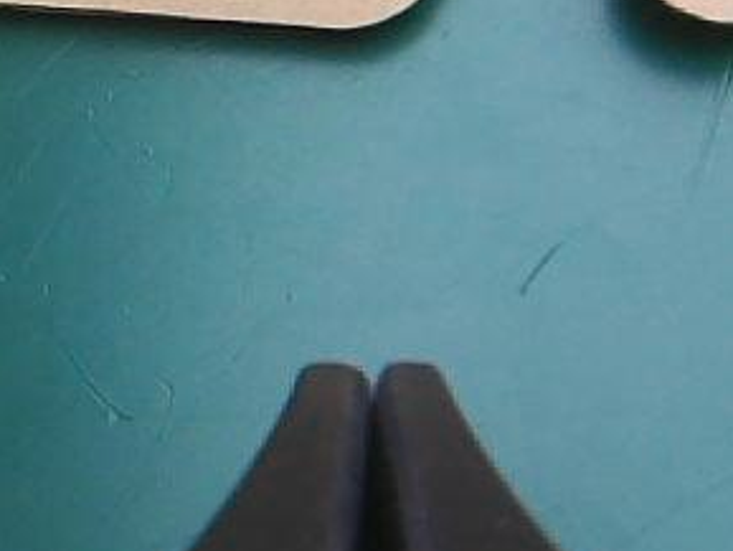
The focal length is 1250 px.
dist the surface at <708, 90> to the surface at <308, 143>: 7.5 centimetres
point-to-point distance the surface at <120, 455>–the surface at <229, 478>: 2.0 centimetres
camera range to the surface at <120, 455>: 22.5 centimetres
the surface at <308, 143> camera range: 23.6 centimetres
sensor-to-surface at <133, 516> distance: 22.3 centimetres
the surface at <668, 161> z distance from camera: 22.8 centimetres
